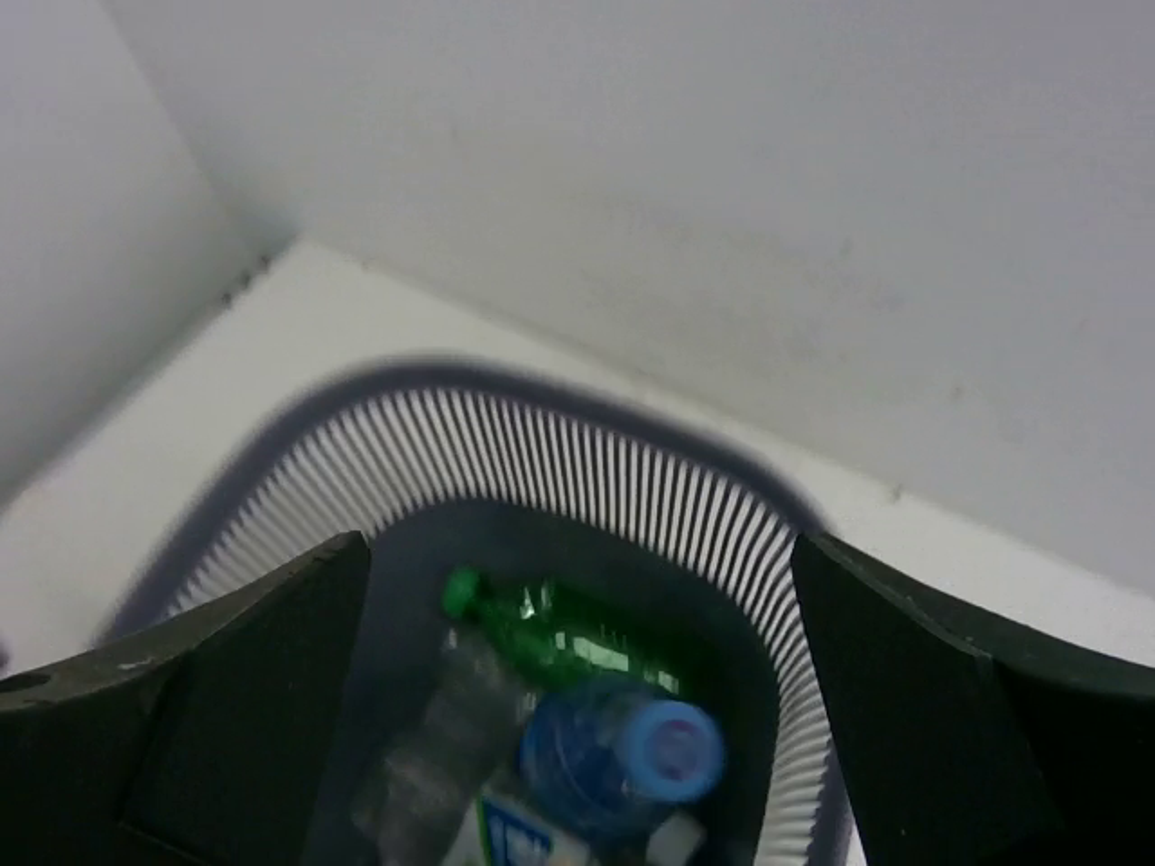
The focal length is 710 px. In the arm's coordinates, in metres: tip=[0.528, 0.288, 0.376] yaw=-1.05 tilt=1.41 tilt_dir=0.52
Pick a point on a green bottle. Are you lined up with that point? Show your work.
Green bottle: at (560, 632)
Going straight down, the gripper lands at: (606, 756)
Gap right in the picture: about -0.024 m
Gap up in the picture: about 0.066 m
Picture right, in the arm's axes = (cos(yaw), sin(yaw)) = (cos(-1.05), sin(-1.05)) = (0.498, -0.867)
Picture up, in the arm's axes = (-sin(yaw), cos(yaw)) = (0.867, 0.498)
Move = gap right * picture right + gap up * picture up = -0.024 * (0.498, -0.867) + 0.066 * (0.867, 0.498) = (0.045, 0.054) m
New position = tip + move = (0.528, 0.288) + (0.045, 0.054) = (0.573, 0.342) m
Distance to move = sqrt(0.045^2 + 0.054^2) = 0.070 m
Lined up (within 0.02 m)? 0.070 >= 0.02, so no
